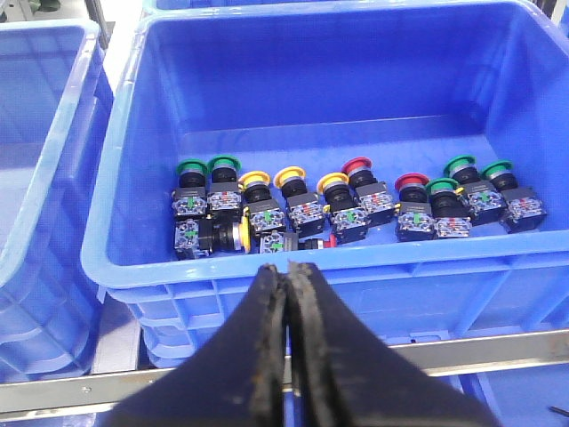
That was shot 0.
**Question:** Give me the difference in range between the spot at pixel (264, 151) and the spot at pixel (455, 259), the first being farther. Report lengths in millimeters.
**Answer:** 282mm

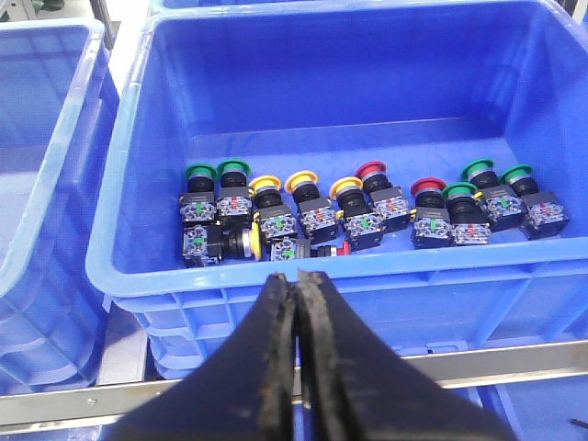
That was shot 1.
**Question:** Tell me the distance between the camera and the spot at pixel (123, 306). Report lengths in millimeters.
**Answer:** 283mm

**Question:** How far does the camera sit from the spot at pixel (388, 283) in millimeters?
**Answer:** 291mm

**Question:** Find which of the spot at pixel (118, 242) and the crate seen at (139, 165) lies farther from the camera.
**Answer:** The crate seen at (139, 165)

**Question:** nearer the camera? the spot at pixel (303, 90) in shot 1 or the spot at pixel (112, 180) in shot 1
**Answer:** The spot at pixel (112, 180) in shot 1

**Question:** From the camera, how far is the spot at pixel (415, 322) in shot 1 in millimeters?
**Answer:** 354mm

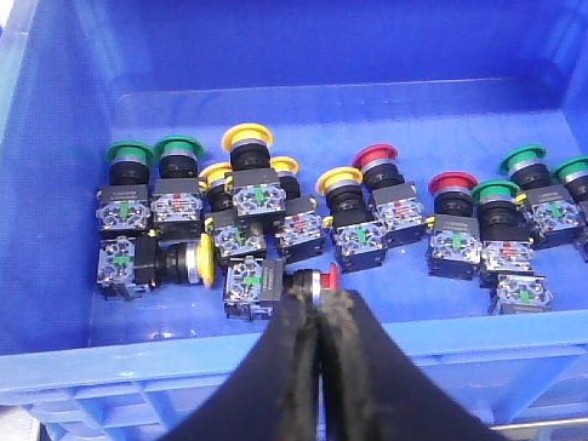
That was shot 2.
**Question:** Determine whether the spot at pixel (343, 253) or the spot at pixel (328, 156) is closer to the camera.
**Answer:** The spot at pixel (343, 253)

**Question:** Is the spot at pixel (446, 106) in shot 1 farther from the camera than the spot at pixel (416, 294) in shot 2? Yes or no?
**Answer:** Yes

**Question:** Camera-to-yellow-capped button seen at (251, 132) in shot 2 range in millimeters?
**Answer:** 437mm

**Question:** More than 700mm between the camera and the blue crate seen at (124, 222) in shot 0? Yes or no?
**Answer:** No

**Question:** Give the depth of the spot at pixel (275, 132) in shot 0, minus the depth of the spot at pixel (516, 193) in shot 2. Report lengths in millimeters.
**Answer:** 131mm

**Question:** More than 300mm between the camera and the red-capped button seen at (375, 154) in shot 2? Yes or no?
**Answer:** Yes

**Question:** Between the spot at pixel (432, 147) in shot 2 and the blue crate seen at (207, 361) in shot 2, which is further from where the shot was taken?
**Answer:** The spot at pixel (432, 147) in shot 2

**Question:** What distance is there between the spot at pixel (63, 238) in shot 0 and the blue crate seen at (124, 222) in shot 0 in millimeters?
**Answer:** 63mm

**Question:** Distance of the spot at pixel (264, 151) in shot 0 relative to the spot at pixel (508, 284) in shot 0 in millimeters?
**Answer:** 323mm

